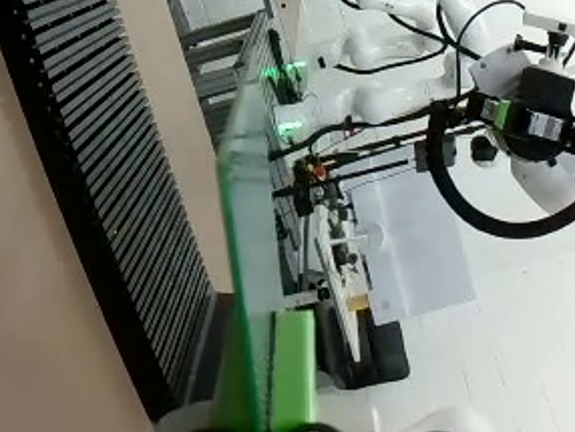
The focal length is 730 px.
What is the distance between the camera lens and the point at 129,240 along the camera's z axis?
498 mm

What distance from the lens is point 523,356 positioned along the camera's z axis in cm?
397.2

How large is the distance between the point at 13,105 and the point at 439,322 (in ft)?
13.834

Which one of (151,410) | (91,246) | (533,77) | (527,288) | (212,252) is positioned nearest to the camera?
(91,246)

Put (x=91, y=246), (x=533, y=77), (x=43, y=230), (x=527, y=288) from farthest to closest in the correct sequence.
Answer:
(x=527, y=288) → (x=533, y=77) → (x=91, y=246) → (x=43, y=230)

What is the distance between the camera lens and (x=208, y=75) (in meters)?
2.428

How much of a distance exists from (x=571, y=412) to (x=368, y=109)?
2.096 m

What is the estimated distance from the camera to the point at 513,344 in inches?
160.12

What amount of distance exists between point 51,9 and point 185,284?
0.256 m

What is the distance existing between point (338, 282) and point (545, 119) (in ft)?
6.403

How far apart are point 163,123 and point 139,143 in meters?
0.133

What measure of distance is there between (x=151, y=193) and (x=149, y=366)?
0.142 m

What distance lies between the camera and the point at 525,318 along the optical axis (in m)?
4.223

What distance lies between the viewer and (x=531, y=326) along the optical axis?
414.3 cm

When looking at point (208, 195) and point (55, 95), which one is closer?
point (55, 95)

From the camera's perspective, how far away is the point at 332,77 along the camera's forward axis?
3.201m

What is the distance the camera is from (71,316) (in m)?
0.428

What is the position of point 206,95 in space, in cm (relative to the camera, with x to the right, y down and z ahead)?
(-27.0, -40.0, 238.7)

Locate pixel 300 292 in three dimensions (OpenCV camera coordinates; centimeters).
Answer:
(5.1, 29.0, 275.1)

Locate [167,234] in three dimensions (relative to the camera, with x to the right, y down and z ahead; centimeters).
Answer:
(-9.7, 1.5, 58.7)

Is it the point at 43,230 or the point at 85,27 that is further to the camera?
the point at 85,27

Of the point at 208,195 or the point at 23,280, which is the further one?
the point at 208,195

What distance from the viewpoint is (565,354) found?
3864 millimetres
